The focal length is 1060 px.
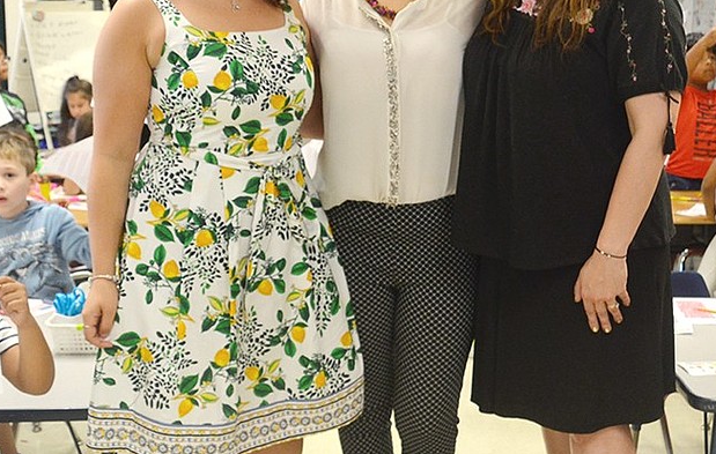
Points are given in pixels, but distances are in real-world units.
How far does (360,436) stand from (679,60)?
3.44 ft

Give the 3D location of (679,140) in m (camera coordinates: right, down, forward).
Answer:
(1.43, -0.38, 4.63)

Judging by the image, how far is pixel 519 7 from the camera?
2.04 m

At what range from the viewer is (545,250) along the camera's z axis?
2.02 metres

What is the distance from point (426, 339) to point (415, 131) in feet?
1.46

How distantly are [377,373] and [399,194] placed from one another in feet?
1.36

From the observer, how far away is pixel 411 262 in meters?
2.16

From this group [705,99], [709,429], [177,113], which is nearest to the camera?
[177,113]

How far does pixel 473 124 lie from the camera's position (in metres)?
2.05

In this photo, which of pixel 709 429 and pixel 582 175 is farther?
pixel 709 429

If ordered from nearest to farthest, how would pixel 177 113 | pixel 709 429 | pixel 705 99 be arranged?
pixel 177 113 < pixel 709 429 < pixel 705 99

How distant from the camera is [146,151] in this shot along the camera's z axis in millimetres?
1996

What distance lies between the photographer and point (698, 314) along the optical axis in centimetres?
269

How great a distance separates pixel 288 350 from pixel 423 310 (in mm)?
302

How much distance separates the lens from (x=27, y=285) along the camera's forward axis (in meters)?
3.15

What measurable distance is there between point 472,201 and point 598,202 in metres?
0.24

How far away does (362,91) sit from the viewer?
6.79 ft

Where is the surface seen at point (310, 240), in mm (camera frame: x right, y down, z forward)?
(-93, 27, 2085)

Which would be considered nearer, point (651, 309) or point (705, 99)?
point (651, 309)

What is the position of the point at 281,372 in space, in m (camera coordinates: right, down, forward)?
(-0.15, 0.29, 2.10)

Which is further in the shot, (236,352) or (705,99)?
(705,99)

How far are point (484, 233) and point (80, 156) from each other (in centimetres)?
124

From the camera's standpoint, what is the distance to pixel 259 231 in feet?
6.59
